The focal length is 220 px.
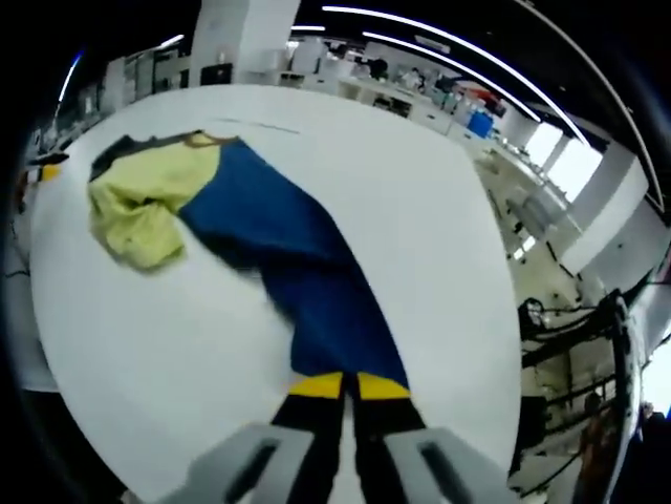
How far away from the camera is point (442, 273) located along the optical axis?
0.244m

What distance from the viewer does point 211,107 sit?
452 millimetres

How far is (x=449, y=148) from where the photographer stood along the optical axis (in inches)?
24.56

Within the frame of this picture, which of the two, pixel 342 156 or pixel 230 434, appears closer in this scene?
pixel 230 434

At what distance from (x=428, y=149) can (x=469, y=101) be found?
5.093 m

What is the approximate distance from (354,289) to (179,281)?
0.158m

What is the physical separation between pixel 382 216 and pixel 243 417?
0.262 metres

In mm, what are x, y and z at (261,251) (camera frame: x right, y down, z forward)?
(-75, -17, 189)

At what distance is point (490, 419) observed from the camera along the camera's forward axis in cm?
14.8

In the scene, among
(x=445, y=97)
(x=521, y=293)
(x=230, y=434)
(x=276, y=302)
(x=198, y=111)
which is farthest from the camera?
(x=445, y=97)

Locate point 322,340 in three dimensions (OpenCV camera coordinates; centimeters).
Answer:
(-1.5, 4.7, 14.4)

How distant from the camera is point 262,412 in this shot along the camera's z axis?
12.2 centimetres

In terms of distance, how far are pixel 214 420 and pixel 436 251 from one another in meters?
0.291

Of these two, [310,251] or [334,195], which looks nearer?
[310,251]

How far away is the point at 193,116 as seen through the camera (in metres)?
0.398

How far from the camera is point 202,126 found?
0.357 m

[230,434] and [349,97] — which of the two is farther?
[349,97]

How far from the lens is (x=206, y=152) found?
276 millimetres

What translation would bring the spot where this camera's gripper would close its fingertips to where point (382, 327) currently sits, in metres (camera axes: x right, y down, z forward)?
(0.018, -0.012, 0.036)

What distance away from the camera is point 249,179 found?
0.835 ft

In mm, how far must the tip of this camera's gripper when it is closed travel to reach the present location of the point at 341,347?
19

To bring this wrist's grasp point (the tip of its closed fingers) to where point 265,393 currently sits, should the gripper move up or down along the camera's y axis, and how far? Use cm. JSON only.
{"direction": "down", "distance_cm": 3.0}

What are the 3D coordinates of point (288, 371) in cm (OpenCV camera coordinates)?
(-4.0, 7.2, 14.3)

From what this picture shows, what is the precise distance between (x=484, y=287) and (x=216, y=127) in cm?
59.8

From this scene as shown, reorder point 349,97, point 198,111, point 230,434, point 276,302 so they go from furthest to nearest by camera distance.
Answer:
point 349,97 > point 198,111 > point 276,302 > point 230,434

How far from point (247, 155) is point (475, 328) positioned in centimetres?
39.5

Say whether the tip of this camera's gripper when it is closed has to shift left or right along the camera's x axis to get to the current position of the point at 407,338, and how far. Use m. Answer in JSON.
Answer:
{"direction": "right", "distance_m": 0.045}
